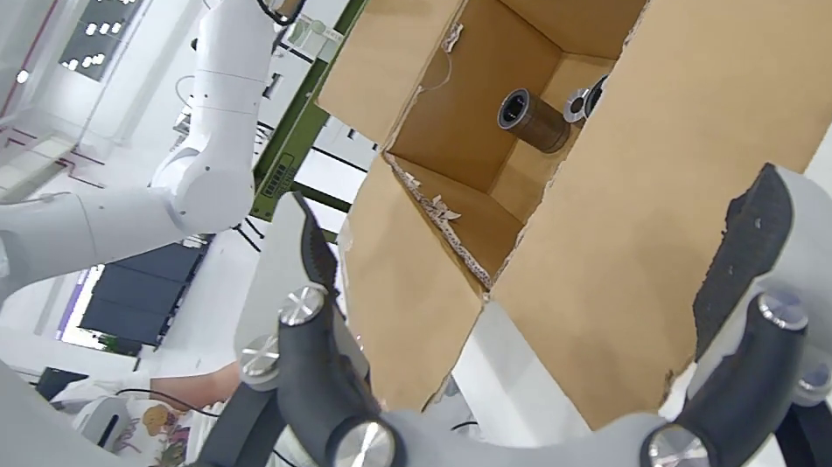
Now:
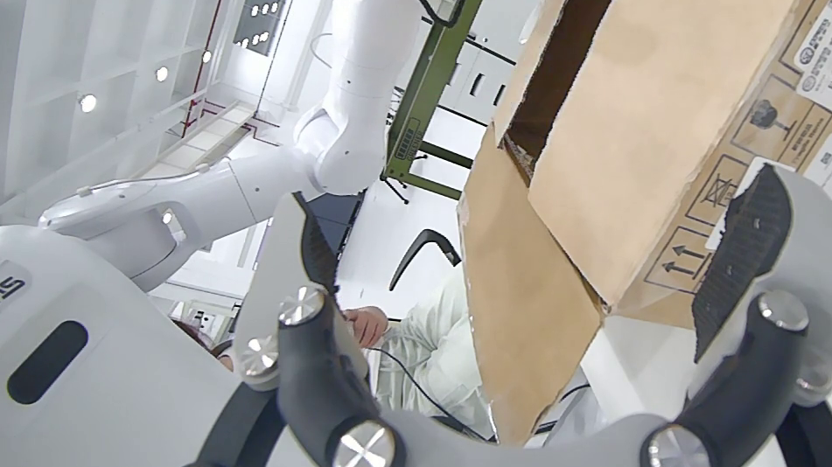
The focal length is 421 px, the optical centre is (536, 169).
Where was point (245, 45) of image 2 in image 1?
[73, 66]
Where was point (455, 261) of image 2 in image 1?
hidden
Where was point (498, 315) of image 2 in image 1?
[382, 326]
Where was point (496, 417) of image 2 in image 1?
hidden
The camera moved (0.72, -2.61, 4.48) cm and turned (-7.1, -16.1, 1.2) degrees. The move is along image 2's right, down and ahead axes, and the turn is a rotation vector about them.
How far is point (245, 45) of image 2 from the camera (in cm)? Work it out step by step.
In image 1: (73, 66)
Lens distortion: too large to triangulate
Estimated depth ≈ 613.0 cm
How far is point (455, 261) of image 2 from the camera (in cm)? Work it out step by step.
In image 1: hidden, so can't triangulate
Estimated depth ≈ 116.8 cm
